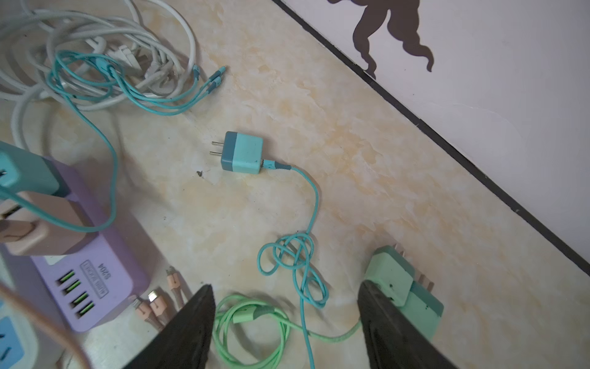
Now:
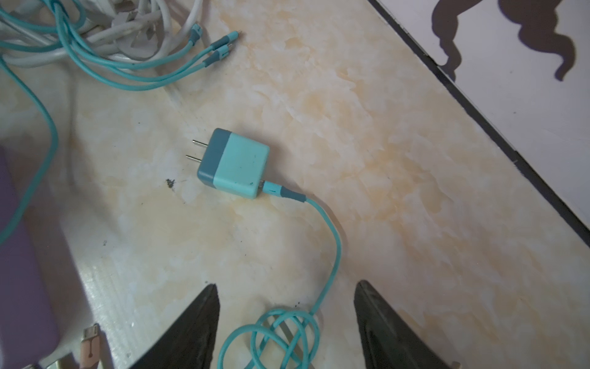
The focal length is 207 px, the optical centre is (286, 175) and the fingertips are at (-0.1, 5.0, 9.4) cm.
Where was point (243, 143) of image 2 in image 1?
[246, 137]
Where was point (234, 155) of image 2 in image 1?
[242, 145]
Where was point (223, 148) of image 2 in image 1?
[234, 142]
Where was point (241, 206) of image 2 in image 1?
[250, 180]
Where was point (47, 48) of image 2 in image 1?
[103, 97]
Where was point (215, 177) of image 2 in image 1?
[233, 161]
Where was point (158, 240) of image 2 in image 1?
[200, 210]
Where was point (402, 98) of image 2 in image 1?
[342, 95]
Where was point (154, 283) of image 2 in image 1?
[203, 236]
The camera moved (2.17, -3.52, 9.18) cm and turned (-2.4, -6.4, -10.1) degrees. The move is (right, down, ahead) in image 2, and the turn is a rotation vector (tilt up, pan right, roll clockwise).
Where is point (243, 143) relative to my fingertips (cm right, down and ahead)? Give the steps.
Same point in image 1: (246, 137)
Lens distortion: small
Without the rotation = (246, 137) rotated by (2.4, 6.4, 10.1) degrees = (277, 124)
Shift in x = 277 - 243 = 34 px
Pixels from centre = 277 - 286 = -9 px
Depth = (focal length * move right - pixels from centre * move ahead) / shift = (207 * 2.17 - (-9) * 9.18) / 34 = (449.19 - (-82.62)) / 34 = 531.81 / 34 = 15.6 cm
Right of the camera: about -3.2 cm
Down from the camera: about -2.2 cm
Offset = (right, down, depth) - fingertips = (-3.2, -2.2, 15.6) - (-0.1, 5.0, 9.4) = (-3.1, -7.2, 6.2) cm
Between the fingers? no
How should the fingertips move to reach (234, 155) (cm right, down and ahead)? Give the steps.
Same point in image 1: (242, 145)
Lens distortion: small
Without the rotation = (242, 145) rotated by (2.4, 6.4, 10.1) degrees = (272, 131)
Shift in x = 272 - 234 = 38 px
Pixels from centre = 272 - 286 = -14 px
Depth = (focal length * move right - pixels from centre * move ahead) / shift = (207 * 2.17 - (-14) * 9.18) / 38 = (449.19 - (-128.52)) / 38 = 577.71 / 38 = 15.2 cm
Right of the camera = (x - centre x) * depth / focal length = (234 - 286) * 15.2 / 207 = -3.8 cm
Down from the camera = (y - centre y) * depth / focal length = (155 - 175) * 15.2 / 207 = -1.5 cm
Offset = (right, down, depth) - fingertips = (-3.8, -1.5, 15.2) - (-0.1, 5.0, 9.4) = (-3.7, -6.5, 5.8) cm
Between the fingers? no
